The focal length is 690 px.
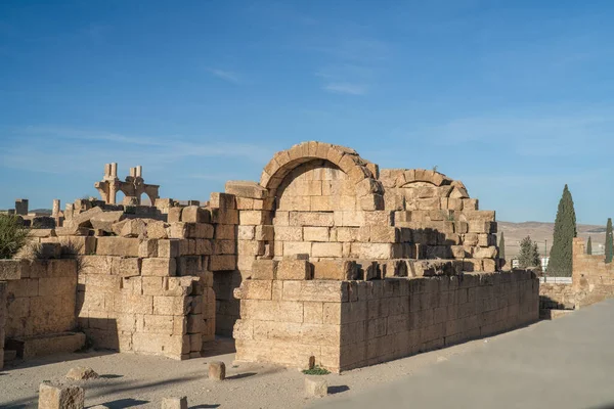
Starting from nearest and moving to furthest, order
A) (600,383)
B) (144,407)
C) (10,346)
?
(600,383), (144,407), (10,346)

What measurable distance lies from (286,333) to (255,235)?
5105 mm

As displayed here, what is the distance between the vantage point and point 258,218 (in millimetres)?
15539

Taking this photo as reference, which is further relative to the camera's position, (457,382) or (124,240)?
(124,240)

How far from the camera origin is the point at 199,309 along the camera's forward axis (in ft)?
39.5

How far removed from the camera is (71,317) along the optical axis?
12812 mm

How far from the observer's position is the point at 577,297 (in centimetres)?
2444

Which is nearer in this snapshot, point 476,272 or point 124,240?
point 124,240

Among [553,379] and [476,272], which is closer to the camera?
[553,379]

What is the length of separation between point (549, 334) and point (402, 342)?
32.3ft

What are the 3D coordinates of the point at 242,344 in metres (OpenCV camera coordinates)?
(-1.03, 2.22, 10.98)

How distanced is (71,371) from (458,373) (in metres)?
8.59

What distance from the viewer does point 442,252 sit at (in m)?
18.0

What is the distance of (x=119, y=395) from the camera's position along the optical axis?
29.6ft

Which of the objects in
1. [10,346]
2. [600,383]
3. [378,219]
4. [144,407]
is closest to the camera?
[600,383]

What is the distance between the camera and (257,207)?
15.6 m

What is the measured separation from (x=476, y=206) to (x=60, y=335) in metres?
12.1

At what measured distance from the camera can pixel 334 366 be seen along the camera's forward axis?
10203 mm

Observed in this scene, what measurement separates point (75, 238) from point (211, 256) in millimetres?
2881

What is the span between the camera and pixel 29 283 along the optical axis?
12086mm

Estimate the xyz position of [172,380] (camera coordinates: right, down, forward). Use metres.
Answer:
(-1.94, 2.55, 9.95)

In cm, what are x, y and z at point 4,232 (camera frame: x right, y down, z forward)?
(-518, 48, 1180)

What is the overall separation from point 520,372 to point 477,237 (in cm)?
1736
